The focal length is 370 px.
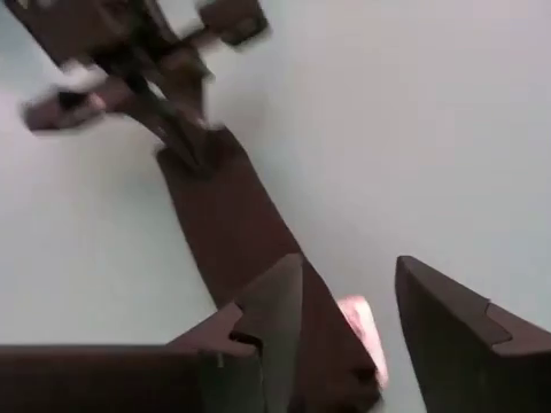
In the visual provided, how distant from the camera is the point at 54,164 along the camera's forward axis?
1.140 ft

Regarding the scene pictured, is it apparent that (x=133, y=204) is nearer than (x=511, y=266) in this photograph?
No

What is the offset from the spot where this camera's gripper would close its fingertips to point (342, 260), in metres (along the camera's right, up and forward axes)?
(0.024, -0.017, 0.136)

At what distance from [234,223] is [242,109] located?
4.69 inches

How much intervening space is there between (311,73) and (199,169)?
5.59 inches

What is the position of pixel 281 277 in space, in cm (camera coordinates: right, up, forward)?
(0.2, -1.7, 8.7)

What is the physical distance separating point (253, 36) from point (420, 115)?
0.481 feet

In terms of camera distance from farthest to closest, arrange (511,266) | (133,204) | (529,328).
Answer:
(133,204)
(511,266)
(529,328)

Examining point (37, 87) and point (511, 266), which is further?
point (37, 87)

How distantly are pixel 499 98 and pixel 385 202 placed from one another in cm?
14.2

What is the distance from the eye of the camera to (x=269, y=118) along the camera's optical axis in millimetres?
327

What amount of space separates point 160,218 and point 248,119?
0.372ft

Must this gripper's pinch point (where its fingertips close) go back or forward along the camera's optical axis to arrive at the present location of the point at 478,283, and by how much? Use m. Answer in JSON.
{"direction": "forward", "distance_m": 0.107}

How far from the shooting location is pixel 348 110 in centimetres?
31.5

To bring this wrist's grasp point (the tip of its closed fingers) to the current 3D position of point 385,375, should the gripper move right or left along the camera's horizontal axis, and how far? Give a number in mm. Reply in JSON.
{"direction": "right", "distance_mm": 40}

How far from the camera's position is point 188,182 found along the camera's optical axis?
11.89 inches

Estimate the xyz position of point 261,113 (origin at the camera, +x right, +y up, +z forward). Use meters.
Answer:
(-0.012, 0.083, 0.333)

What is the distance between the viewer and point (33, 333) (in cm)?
26.2

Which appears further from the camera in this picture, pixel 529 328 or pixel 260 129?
pixel 260 129

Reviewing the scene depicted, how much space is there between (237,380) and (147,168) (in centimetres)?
30.0

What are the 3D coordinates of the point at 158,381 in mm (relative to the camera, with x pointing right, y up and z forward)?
(-11, -16, 35)

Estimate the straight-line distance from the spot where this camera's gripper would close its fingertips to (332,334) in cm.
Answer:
12.3

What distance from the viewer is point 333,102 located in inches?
12.75

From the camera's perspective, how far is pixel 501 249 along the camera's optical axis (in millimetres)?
223

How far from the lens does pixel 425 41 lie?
0.343m

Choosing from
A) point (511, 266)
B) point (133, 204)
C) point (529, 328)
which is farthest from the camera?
point (133, 204)

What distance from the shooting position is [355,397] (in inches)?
7.76
